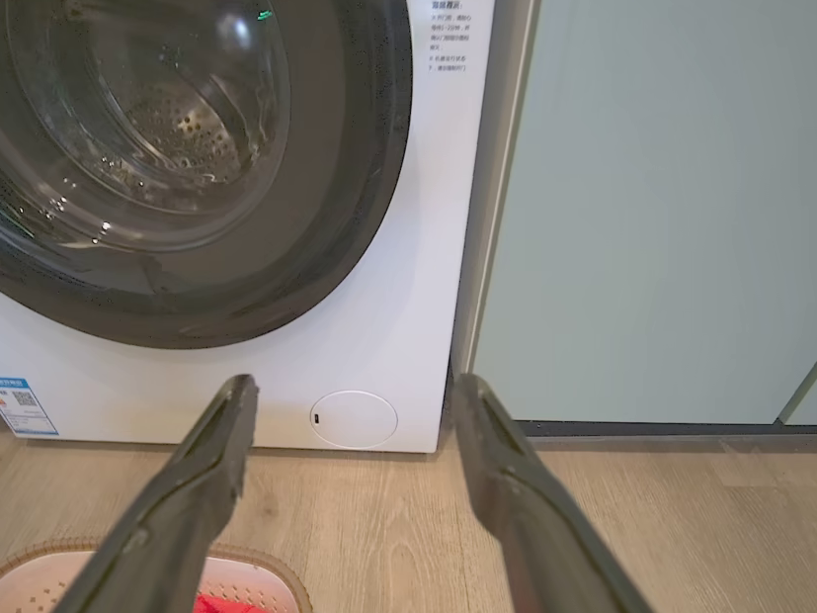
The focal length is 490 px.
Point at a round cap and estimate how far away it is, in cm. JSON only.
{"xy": [354, 420], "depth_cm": 62.9}
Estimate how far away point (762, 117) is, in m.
0.417
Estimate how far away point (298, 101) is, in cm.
39.5
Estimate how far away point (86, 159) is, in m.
0.470
